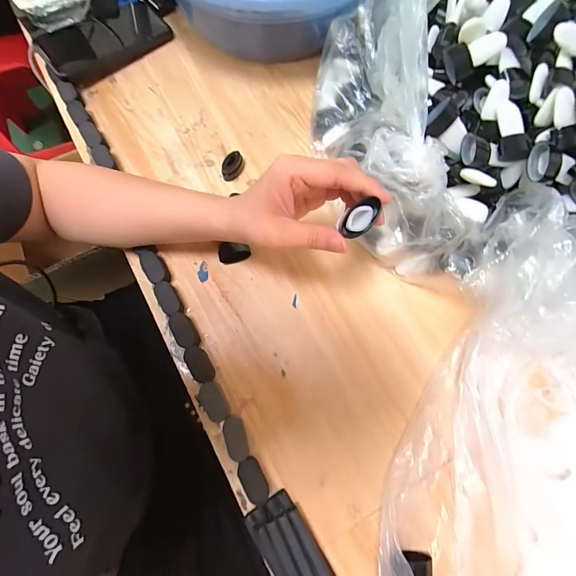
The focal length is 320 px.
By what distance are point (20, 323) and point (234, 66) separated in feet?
1.308

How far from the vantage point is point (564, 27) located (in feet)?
0.919

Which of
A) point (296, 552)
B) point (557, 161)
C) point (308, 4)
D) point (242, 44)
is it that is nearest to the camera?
point (296, 552)

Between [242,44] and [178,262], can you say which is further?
[242,44]

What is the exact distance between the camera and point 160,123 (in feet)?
1.320

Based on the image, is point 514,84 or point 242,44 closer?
point 514,84

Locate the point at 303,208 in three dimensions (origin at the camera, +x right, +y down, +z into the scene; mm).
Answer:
(14, -70, 277)

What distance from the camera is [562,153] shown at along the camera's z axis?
28.4cm

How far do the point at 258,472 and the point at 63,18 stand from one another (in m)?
0.583

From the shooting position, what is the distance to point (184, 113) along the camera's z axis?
39.8 cm

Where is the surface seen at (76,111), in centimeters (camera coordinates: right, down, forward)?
(-25.5, -21.2, 38.0)

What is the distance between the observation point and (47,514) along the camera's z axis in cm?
21.1

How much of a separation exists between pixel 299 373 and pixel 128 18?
21.26 inches

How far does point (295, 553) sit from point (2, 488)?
0.703 feet

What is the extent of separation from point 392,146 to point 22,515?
1.237ft

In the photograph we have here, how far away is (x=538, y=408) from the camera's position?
0.993 ft

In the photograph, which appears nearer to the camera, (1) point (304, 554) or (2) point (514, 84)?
(1) point (304, 554)

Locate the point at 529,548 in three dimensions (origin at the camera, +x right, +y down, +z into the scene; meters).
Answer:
(0.206, 0.223, 0.269)

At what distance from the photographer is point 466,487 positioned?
0.904 feet

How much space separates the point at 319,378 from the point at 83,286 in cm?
41.1

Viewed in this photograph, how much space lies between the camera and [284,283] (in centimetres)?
34.2

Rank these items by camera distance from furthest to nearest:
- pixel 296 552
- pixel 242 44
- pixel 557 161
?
pixel 242 44 → pixel 557 161 → pixel 296 552

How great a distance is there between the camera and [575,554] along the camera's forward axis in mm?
259
